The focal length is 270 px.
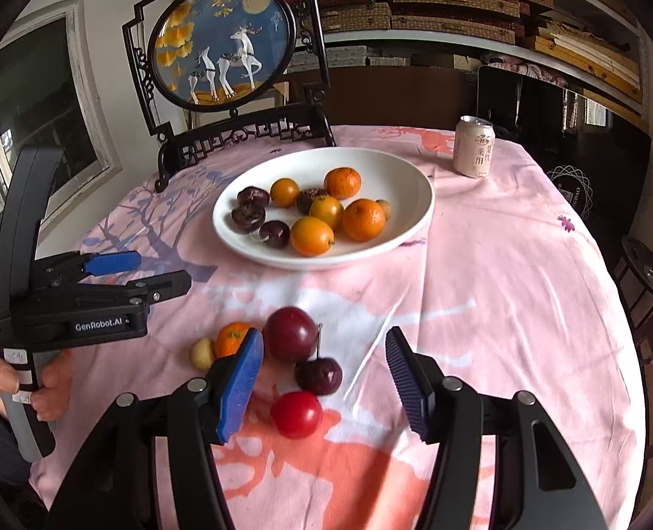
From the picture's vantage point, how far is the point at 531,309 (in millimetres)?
179

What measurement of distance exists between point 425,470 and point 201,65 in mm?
654

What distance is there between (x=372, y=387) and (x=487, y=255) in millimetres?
174

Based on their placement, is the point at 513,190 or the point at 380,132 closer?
the point at 513,190

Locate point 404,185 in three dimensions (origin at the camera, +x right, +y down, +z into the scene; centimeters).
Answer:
(9.7, -9.9, 31.2)

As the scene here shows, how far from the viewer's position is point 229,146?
578 mm

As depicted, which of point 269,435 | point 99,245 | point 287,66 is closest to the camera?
point 269,435

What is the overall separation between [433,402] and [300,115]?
54.5 cm

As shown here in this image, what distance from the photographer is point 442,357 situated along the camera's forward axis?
16.8 cm

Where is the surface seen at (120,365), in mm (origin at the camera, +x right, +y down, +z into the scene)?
(-197, 96, 184)

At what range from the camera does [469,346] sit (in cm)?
17.0

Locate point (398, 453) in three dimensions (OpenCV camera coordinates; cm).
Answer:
(4.3, 11.2, 12.5)

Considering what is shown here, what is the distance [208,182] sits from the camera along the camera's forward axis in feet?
1.425

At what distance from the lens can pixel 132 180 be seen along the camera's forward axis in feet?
3.544

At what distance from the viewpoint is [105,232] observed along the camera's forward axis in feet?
1.285

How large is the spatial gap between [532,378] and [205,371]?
25.0 centimetres

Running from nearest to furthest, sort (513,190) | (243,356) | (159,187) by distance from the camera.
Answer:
(243,356), (513,190), (159,187)

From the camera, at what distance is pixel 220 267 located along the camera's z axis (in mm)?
264

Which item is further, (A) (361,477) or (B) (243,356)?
(A) (361,477)

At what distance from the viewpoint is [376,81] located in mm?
918

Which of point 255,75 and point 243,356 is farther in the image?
point 255,75

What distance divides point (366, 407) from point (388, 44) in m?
1.399

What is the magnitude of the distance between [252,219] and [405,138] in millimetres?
398
